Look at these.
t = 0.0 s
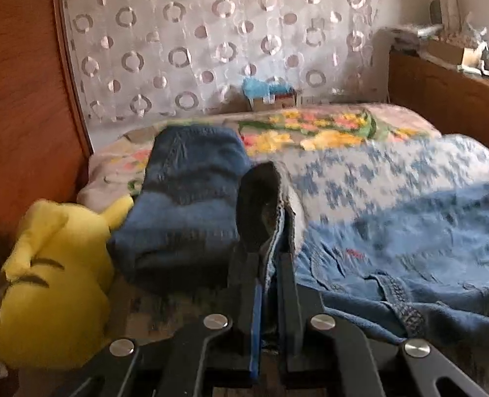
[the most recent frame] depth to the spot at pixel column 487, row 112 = 119 cm
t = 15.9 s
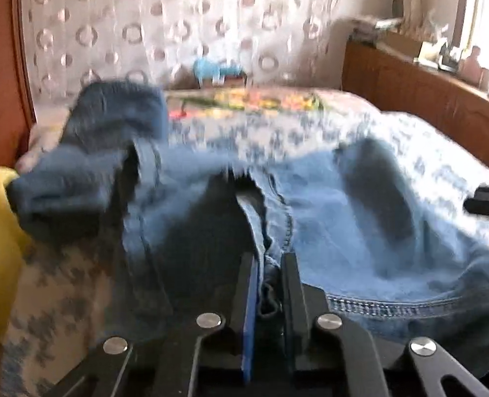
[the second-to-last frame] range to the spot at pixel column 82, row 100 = 185 cm
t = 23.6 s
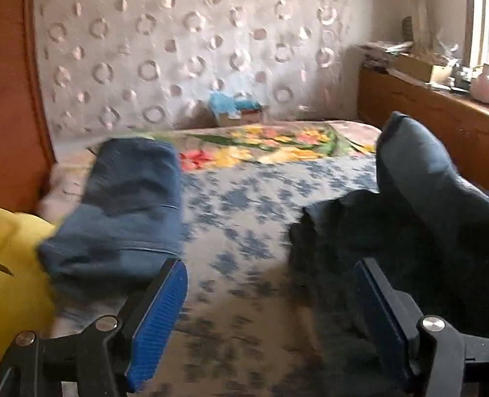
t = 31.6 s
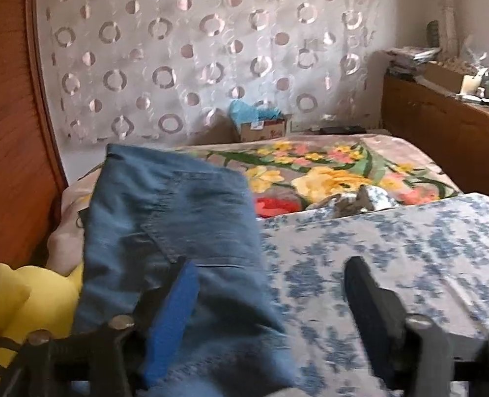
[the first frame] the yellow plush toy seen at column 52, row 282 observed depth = 39 cm
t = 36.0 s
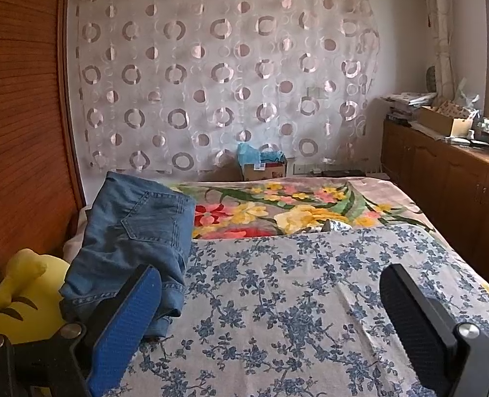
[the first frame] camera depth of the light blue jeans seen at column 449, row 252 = 27 cm
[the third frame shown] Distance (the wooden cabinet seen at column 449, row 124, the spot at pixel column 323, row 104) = 102 cm
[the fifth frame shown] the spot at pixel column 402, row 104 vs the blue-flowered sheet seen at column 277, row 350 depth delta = 157 cm
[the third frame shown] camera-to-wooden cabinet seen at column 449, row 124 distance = 135 cm
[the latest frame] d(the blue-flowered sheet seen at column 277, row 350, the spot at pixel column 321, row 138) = 199 cm
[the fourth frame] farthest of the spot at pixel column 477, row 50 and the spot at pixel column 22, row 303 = the spot at pixel column 477, row 50
